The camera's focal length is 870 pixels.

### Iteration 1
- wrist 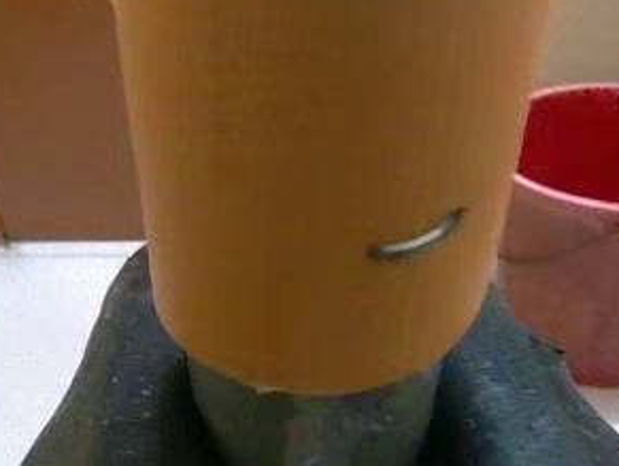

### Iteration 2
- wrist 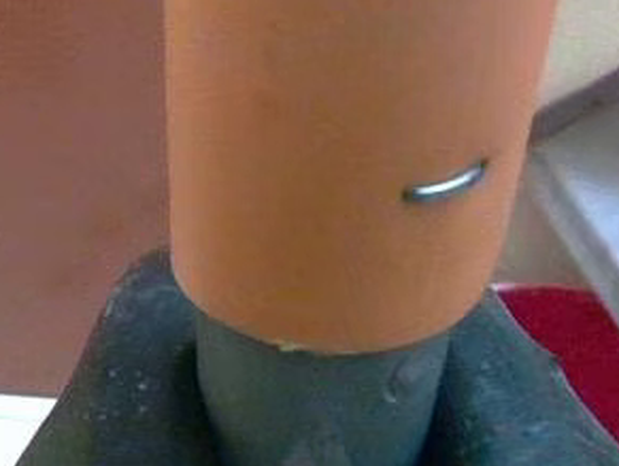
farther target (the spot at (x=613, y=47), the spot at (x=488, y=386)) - the spot at (x=613, y=47)
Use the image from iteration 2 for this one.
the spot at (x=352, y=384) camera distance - 6 centimetres
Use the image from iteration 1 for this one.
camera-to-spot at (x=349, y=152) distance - 6 centimetres
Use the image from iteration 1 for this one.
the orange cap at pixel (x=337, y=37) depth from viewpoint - 6 centimetres
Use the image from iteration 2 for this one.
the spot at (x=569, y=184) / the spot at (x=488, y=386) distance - 77 centimetres
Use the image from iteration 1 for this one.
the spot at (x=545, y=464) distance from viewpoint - 6 centimetres
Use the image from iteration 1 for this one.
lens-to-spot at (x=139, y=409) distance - 6 centimetres
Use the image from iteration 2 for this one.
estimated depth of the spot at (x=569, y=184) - 81 centimetres
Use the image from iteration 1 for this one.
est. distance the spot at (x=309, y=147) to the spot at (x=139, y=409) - 2 centimetres
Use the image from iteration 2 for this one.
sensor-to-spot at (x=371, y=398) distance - 6 centimetres
